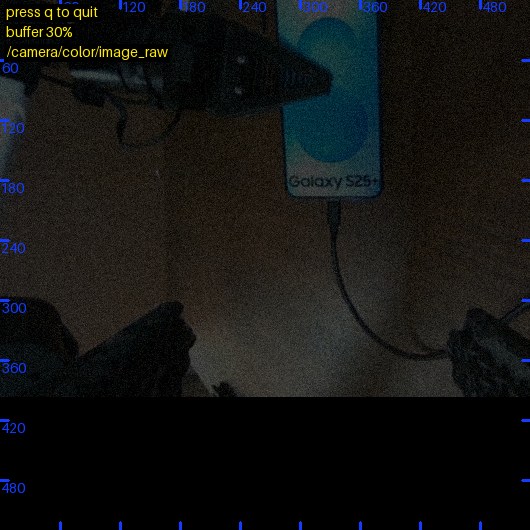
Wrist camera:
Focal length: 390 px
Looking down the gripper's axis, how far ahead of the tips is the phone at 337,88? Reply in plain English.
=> Roughly 19.9 cm ahead of the tips.
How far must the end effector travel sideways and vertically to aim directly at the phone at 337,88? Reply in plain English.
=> The offset is 0.7 cm to the right and 1.9 cm up.
